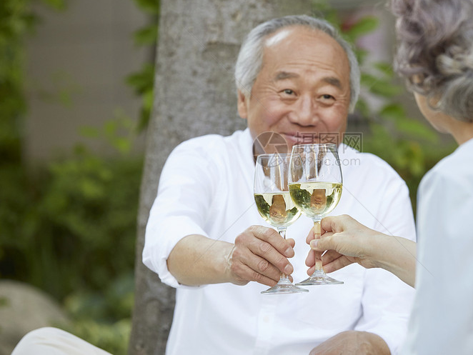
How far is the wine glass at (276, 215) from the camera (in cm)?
222.0
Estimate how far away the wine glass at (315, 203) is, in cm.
221.6
